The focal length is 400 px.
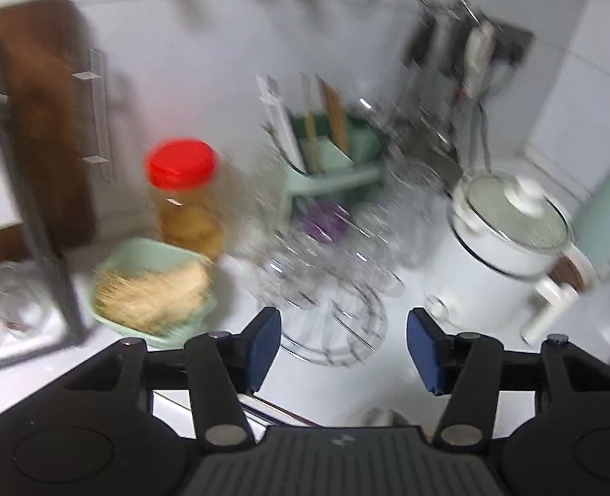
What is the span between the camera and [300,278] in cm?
47.6

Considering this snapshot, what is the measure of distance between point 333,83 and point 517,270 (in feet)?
1.236

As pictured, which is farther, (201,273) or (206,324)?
(206,324)

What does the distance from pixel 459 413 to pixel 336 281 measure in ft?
1.678

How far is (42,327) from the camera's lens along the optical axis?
1.363ft

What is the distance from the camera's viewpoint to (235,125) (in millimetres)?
541

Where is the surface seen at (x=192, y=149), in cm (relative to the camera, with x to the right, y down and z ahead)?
(-14.4, -12.1, 48.0)

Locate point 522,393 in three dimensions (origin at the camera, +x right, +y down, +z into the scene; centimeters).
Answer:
(29.2, 20.5, 46.7)

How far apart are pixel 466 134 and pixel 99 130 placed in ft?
2.376

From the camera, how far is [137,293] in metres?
0.437

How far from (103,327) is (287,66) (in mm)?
424

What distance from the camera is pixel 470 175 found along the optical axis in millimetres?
515

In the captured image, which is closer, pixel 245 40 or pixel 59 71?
pixel 59 71

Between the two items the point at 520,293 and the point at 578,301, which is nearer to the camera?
the point at 520,293

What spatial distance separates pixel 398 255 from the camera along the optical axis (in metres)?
0.548

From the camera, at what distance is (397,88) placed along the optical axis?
579mm

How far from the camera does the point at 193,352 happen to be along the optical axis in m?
0.096
